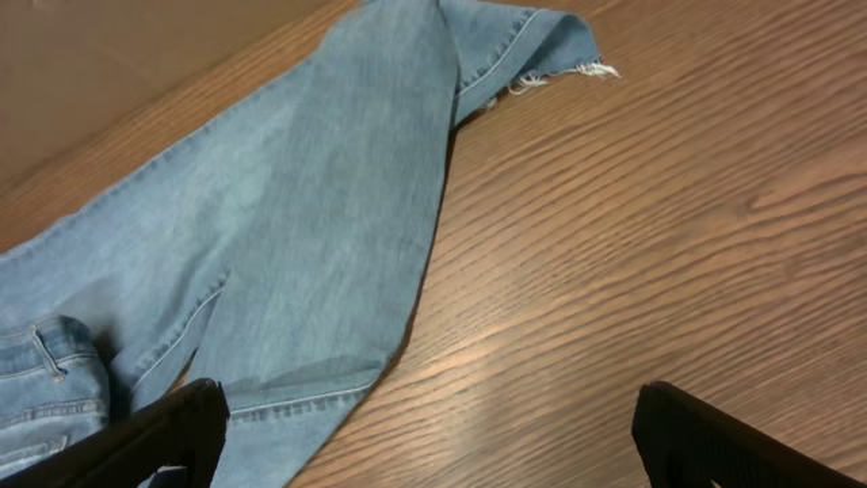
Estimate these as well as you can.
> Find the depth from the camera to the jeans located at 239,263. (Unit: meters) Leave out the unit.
0.40
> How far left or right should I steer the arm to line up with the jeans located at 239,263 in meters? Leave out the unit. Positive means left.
+0.18
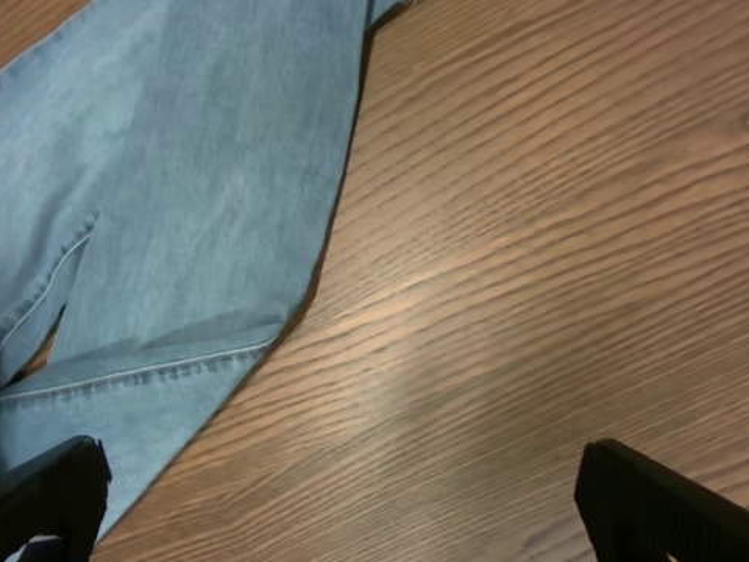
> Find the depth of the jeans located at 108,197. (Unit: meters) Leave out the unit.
0.38
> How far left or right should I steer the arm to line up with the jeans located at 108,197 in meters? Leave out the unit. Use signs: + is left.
+0.18
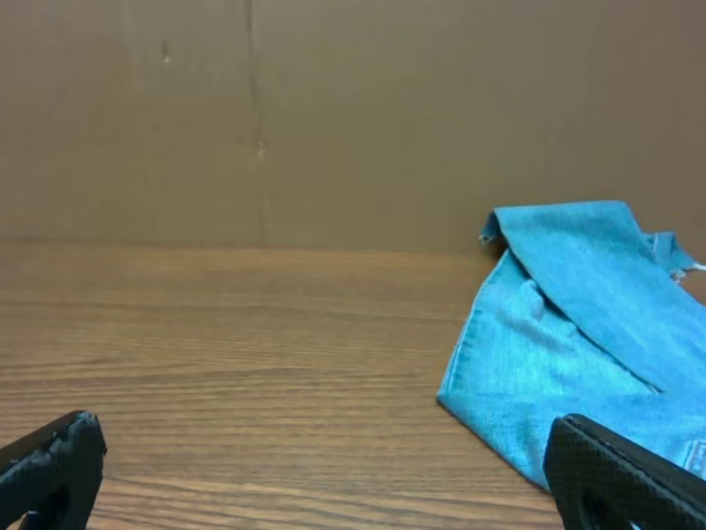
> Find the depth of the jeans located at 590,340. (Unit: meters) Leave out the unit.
0.44
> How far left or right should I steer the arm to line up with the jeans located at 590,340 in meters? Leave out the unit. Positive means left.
-0.25
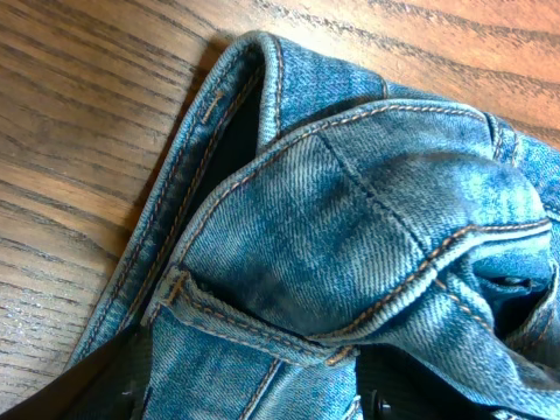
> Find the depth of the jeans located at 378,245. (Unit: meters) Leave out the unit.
0.08
